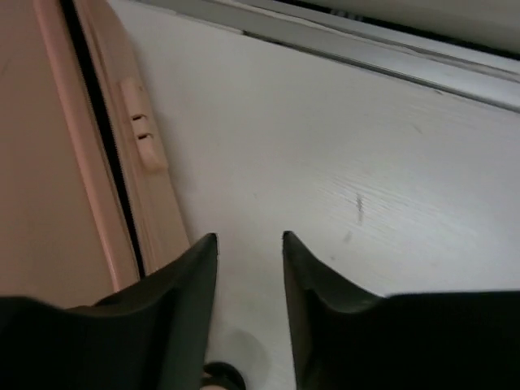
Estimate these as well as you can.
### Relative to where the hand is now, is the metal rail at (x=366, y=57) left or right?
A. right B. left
A

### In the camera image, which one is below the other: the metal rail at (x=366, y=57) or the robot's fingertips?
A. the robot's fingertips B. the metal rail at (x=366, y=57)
A

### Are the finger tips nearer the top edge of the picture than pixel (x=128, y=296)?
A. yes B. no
A

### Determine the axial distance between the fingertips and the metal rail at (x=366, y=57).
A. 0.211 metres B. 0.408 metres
A

